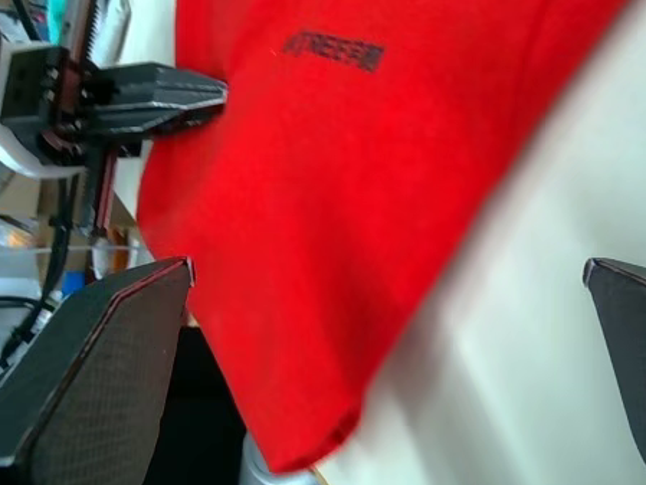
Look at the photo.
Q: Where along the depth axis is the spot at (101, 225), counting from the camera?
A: Approx. 0.271 meters
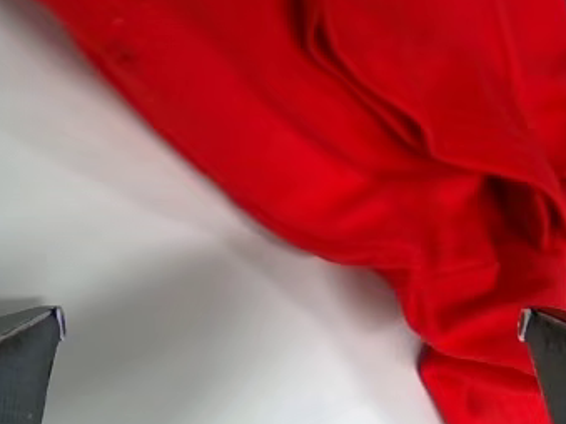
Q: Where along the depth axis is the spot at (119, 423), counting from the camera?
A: Approx. 0.104 meters
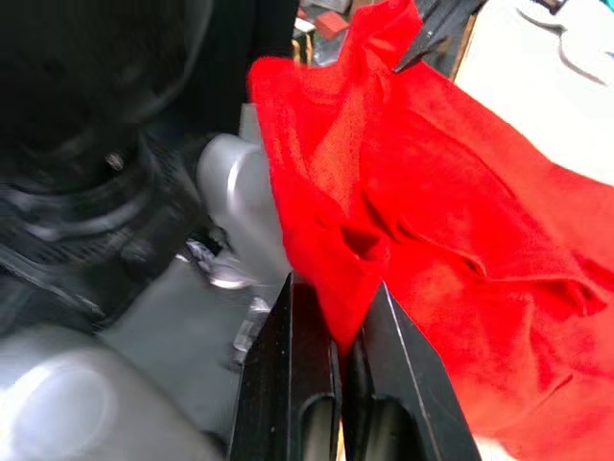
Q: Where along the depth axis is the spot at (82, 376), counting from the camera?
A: Approx. 0.238 meters
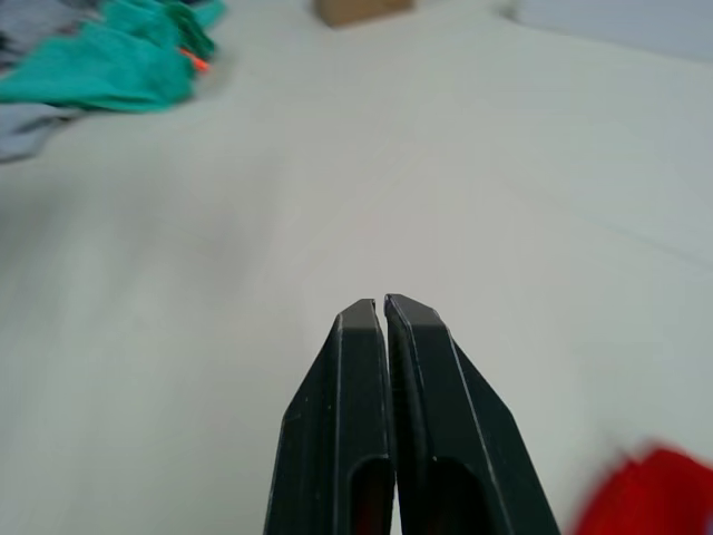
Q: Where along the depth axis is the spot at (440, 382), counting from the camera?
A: Approx. 0.066 meters
